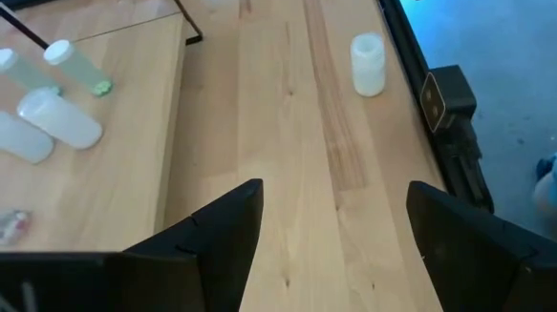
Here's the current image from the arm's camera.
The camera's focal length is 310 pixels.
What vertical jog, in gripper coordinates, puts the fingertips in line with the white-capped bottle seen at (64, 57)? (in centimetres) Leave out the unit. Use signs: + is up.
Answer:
+3.2
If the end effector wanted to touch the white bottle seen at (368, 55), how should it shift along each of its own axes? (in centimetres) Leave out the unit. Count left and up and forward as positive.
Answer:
[-4.4, +3.4, +19.7]
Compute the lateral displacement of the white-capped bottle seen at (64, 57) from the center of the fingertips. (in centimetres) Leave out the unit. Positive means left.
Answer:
+25.5
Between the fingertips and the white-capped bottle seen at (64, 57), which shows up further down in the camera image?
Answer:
The fingertips.
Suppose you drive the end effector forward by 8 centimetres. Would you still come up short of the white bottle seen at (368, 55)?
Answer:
Yes.
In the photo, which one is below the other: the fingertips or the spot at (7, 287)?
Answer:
The spot at (7, 287).
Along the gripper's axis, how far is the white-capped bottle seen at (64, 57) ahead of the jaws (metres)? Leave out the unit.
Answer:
0.218
